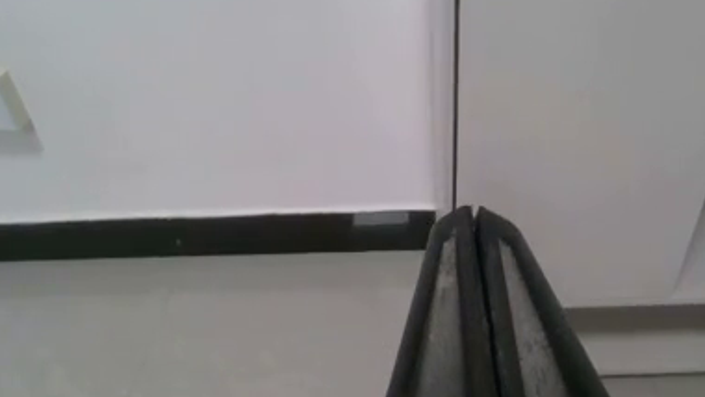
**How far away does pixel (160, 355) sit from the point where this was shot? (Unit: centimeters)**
approximately 75.8 centimeters

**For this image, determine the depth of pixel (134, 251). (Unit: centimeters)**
approximately 87.0 centimeters

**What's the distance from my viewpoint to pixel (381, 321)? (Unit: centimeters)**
approximately 76.6 centimeters

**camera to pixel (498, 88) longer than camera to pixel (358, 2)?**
nope

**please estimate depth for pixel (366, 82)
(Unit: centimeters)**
approximately 73.6 centimeters

